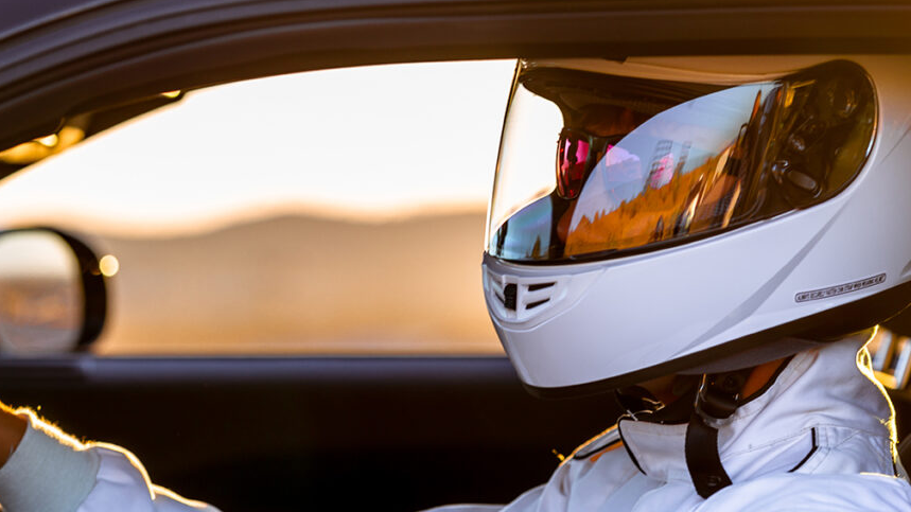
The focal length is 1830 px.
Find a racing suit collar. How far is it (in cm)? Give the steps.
Location: (776, 417)
Opposite edges: (637, 464), (876, 382)
Apparent size = √((876 - 637)² + (464 - 382)²) = 253 px
Actual size ≈ 16.3 cm
Depth = focal length · actual size / apparent size = 1830 · 16.3 / 253 = 117.9 cm
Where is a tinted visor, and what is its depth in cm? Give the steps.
Location: (669, 158)
Opposite edges: (493, 194), (874, 125)
Apparent size = √((874 - 493)² + (194 - 125)²) = 387 px
Actual size ≈ 25.3 cm
Depth = focal length · actual size / apparent size = 1830 · 25.3 / 387 = 119.6 cm
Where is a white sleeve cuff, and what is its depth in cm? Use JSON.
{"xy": [44, 476], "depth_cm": 128.6}
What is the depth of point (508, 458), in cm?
187.3
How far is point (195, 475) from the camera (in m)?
1.895
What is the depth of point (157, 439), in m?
1.906
